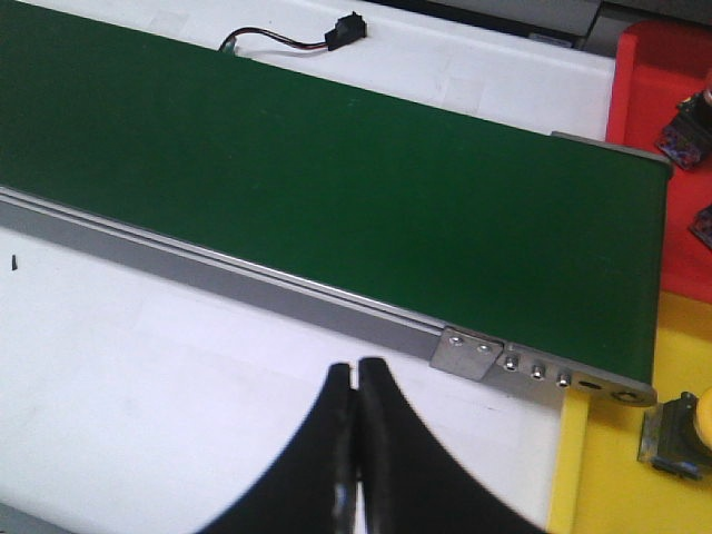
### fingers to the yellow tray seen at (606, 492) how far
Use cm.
27.5

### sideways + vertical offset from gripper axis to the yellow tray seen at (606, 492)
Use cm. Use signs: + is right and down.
(14.5, 17.3)

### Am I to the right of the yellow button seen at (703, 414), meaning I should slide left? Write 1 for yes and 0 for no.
0

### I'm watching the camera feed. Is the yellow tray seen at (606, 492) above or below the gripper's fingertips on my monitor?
below

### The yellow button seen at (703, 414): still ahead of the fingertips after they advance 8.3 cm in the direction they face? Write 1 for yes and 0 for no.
1

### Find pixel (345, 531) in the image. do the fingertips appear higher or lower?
higher

